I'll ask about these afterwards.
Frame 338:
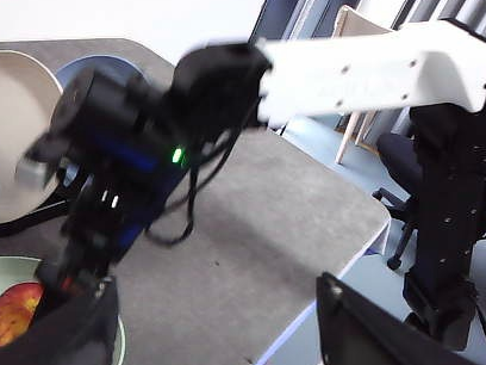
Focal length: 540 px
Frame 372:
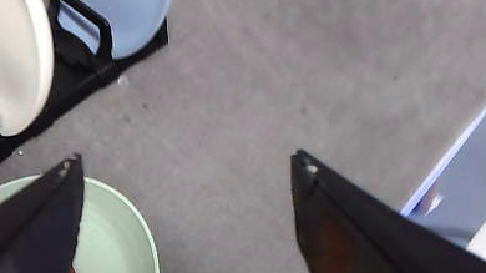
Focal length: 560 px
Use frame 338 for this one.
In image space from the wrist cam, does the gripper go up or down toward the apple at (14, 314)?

In the camera picture, the vertical way to aim at the apple at (14, 314) is down.

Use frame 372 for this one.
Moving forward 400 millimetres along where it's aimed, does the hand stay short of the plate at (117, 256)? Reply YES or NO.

NO

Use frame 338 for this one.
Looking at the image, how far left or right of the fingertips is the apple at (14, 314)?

Measured left/right from the fingertips, the apple at (14, 314) sits 191 millimetres to the left.

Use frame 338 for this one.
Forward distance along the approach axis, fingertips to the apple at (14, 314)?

Counting only the direction the gripper points, the apple at (14, 314) is ahead of the jaw tips by 319 millimetres.

